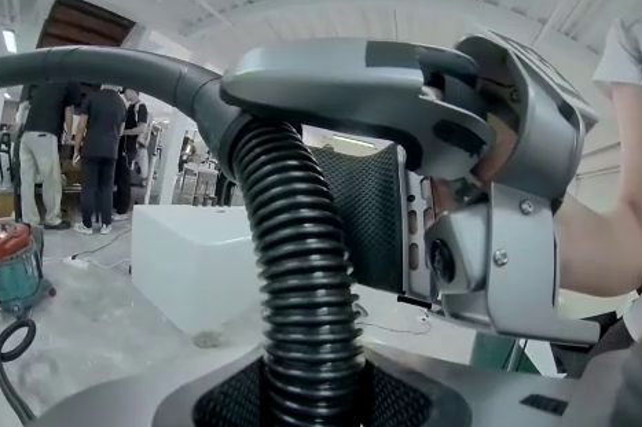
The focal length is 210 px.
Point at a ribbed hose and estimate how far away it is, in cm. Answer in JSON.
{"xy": [314, 361], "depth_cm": 5.4}
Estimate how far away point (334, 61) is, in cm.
7.7
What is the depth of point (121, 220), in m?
2.102
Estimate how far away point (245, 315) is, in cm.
137.7
